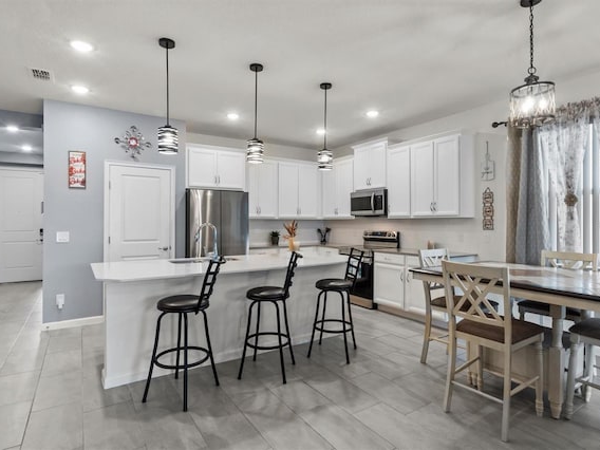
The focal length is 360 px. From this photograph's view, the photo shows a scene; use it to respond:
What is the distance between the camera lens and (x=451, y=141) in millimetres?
4486

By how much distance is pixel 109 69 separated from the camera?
330 centimetres

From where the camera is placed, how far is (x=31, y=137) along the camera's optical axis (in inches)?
227

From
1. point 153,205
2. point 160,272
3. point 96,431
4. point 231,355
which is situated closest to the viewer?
point 96,431

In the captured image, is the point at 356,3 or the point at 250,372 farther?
the point at 250,372

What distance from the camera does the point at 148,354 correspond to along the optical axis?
2.90m

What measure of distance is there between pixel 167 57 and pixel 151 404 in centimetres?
275

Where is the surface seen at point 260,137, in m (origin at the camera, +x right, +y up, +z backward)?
(-0.67, 1.48, -6.06)

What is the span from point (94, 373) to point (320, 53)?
329 centimetres

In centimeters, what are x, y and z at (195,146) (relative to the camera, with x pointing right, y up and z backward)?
(-150, 114, -515)

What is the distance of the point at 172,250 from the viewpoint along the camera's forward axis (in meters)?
4.89

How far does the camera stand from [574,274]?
2.87 metres

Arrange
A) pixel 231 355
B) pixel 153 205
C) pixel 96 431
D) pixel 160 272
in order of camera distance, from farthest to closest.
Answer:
pixel 153 205, pixel 231 355, pixel 160 272, pixel 96 431

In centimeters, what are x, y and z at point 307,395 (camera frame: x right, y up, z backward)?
(6, -126, -265)

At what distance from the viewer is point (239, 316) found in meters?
3.36

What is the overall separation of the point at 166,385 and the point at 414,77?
3537 millimetres

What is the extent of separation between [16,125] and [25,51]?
84.0 inches

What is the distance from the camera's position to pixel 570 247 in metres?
3.55

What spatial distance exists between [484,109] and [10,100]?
5.59 meters

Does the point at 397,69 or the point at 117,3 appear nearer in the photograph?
the point at 117,3

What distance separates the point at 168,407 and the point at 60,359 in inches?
60.9

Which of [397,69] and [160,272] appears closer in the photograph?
[160,272]

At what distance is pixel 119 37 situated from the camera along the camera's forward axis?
273 centimetres
